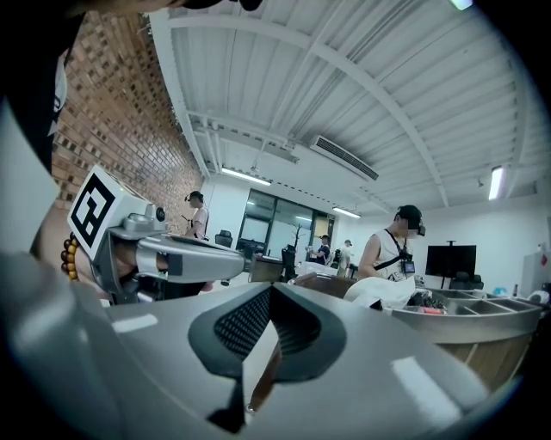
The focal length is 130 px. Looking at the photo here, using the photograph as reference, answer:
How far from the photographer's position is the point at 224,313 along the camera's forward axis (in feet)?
0.199

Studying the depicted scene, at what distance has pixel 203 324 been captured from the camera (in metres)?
0.049

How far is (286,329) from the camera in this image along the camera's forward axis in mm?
83

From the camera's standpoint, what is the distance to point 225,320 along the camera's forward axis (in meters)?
0.060

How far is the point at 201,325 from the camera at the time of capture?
48 millimetres

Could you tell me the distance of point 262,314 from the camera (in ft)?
0.303

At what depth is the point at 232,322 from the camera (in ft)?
0.214

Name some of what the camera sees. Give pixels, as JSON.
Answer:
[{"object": "cloth", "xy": [387, 291]}]
